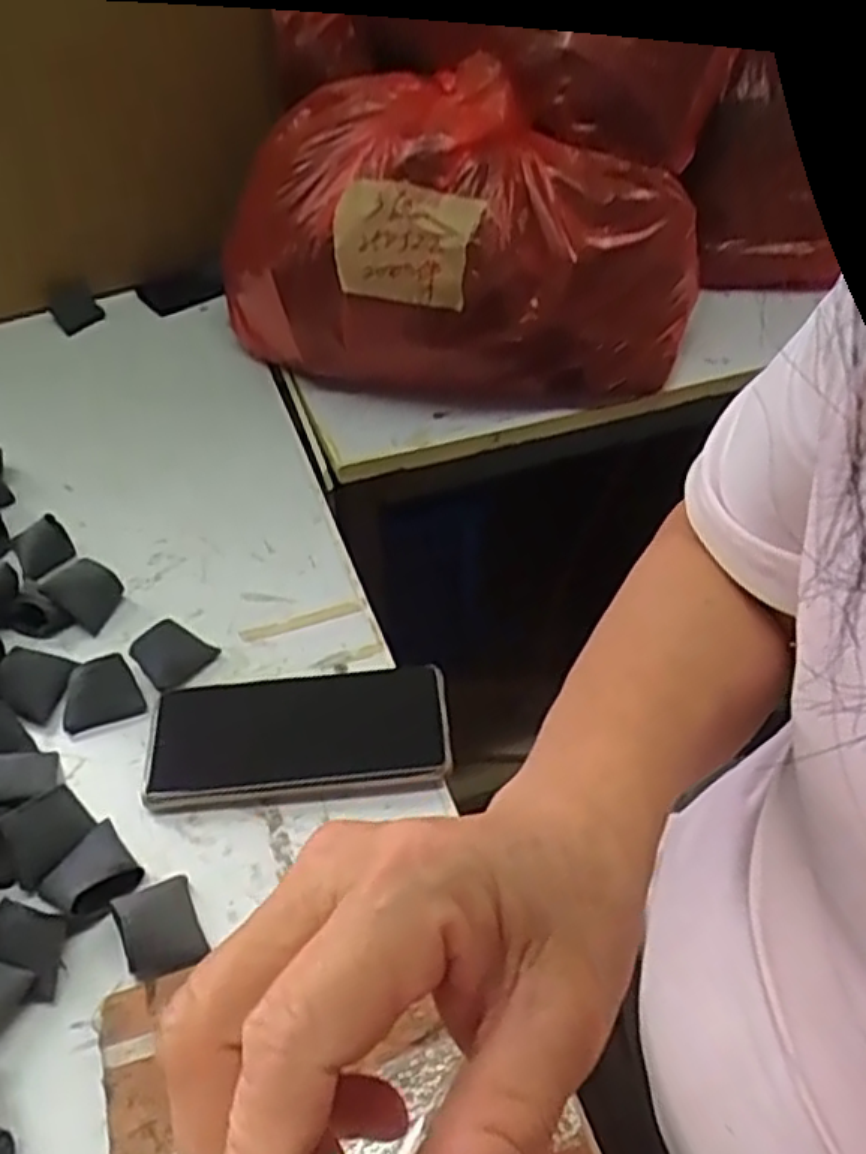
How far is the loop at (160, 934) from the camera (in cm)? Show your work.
Edges: (146, 886), (173, 972)
Real size: about 4.2 cm
Size in pixels = sqrt((173 - 146)^2 + (972 - 886)^2) = 90 px
Focal length: about 890 px
Depth = focal length * real size / size in pixels = 890 * 4.2 / 90 = 41.5 cm
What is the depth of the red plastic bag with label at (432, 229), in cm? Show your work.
Edges: (229, 232), (696, 232)
Real size: about 34.6 cm
Size in pixels = 696 - 229 = 467 px
Depth = focal length * real size / size in pixels = 890 * 34.6 / 467 = 65.9 cm
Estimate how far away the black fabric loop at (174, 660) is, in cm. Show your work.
Edges: (157, 691), (216, 646)
Real size: about 4.3 cm
Size in pixels = sqrt((216 - 157)^2 + (691 - 646)^2) = 74 px
Depth = focal length * real size / size in pixels = 890 * 4.3 / 74 = 51.7 cm
